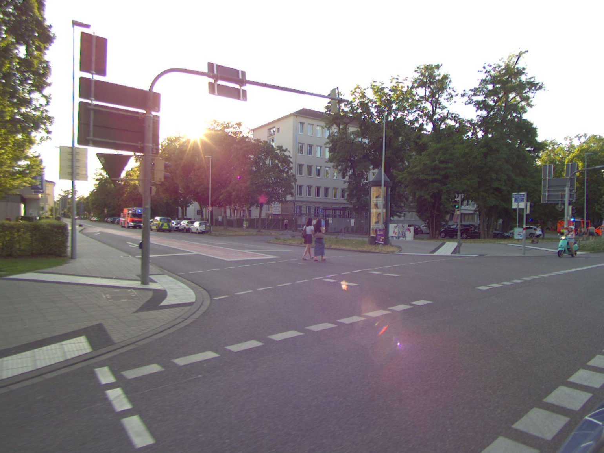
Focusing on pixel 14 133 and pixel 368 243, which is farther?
pixel 368 243

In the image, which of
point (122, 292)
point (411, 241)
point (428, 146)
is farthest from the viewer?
point (428, 146)

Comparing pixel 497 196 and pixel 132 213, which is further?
pixel 132 213

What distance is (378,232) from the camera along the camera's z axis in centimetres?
2546

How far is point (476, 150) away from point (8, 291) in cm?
3714

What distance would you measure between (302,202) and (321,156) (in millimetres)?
8052

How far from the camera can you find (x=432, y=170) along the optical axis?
37.9 m

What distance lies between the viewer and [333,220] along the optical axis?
53.5m

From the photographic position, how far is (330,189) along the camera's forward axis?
65259 mm

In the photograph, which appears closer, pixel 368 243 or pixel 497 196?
pixel 368 243

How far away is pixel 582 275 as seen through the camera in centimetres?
1203

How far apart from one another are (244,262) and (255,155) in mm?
28829

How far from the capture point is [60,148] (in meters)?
14.2

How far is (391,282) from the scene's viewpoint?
32.3 feet

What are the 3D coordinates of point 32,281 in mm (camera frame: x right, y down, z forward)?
(-6245, 1235, 8787)

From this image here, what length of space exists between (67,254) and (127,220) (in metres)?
50.2

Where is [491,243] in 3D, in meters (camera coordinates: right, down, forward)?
(13.87, 1.22, 29.32)

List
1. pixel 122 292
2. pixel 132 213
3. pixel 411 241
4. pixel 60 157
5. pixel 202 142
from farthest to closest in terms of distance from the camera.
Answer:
1. pixel 132 213
2. pixel 202 142
3. pixel 411 241
4. pixel 60 157
5. pixel 122 292

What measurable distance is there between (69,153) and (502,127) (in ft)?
114

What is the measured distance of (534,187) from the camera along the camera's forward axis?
38.6 metres

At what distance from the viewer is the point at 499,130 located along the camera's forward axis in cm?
3563

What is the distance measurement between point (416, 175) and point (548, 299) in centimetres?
2998

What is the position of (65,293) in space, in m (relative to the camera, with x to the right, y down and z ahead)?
(-4.78, 1.30, 7.71)
